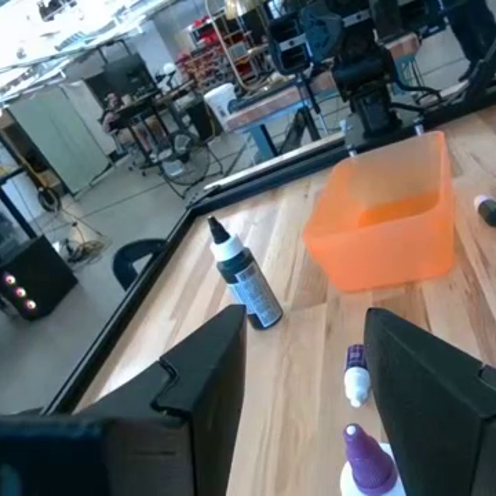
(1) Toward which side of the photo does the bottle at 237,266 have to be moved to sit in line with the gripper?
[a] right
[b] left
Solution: [a]
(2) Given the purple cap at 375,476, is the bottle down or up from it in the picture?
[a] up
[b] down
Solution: [a]
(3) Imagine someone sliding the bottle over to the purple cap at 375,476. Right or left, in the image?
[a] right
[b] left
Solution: [a]
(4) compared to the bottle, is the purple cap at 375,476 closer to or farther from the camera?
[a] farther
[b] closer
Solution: [b]
